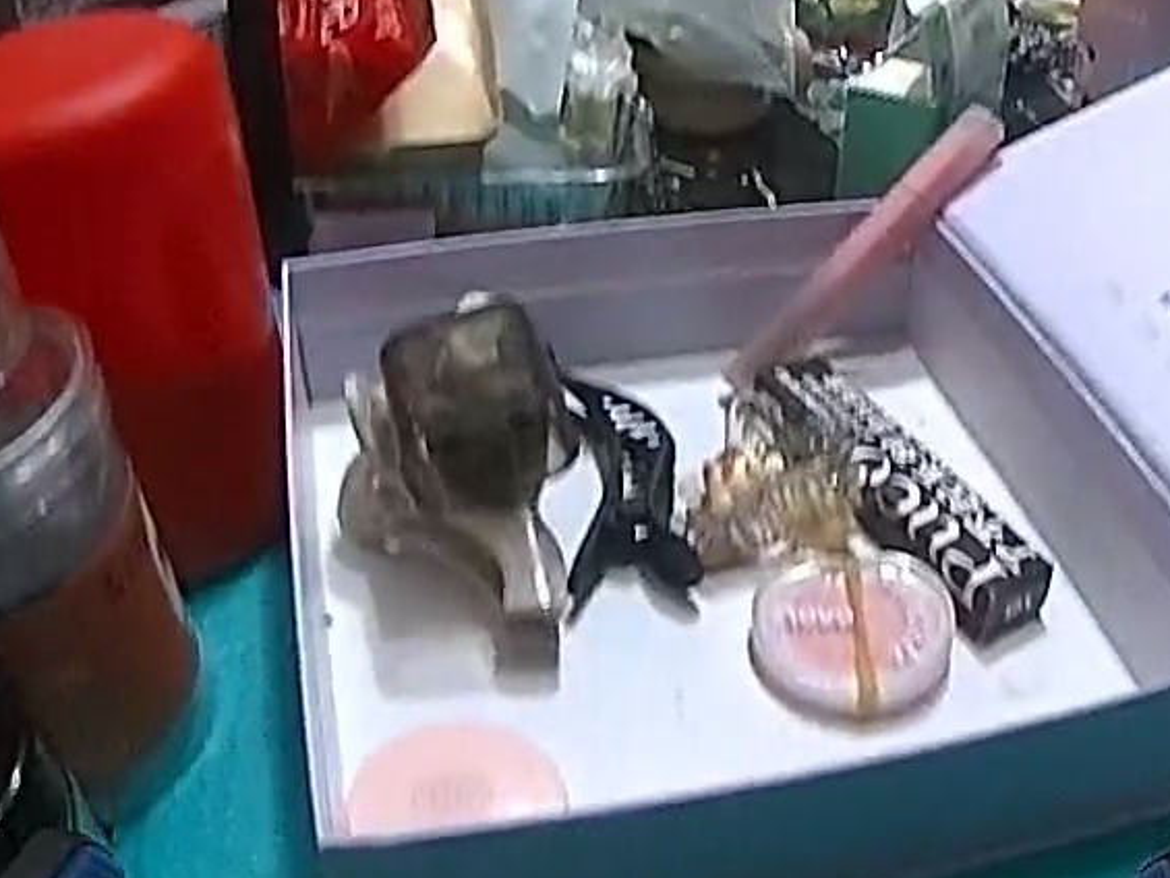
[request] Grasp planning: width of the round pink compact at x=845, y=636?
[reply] My estimate is 5.6 centimeters.
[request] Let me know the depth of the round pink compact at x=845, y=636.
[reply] That's 33.3 centimeters.
